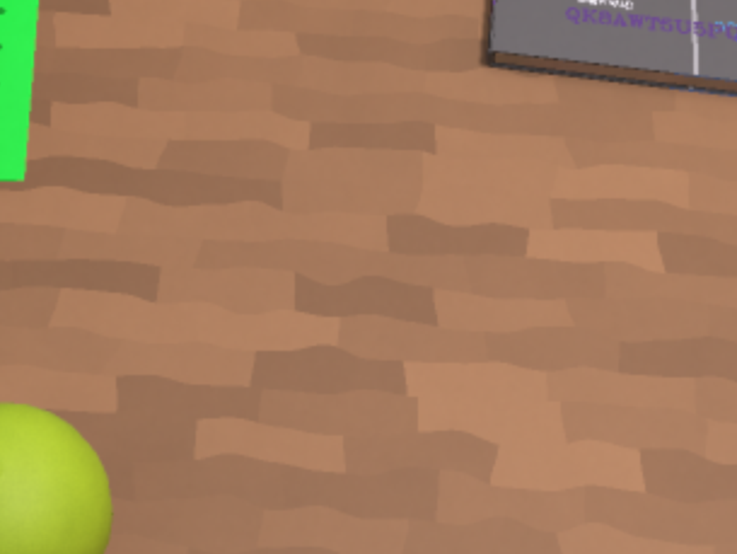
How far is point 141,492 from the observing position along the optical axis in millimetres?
447

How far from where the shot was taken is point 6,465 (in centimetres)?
38.4

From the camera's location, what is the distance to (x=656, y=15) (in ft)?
1.862

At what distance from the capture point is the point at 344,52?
557mm

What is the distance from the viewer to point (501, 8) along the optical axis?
0.563 m

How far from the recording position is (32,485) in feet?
1.258

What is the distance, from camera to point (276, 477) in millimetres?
454
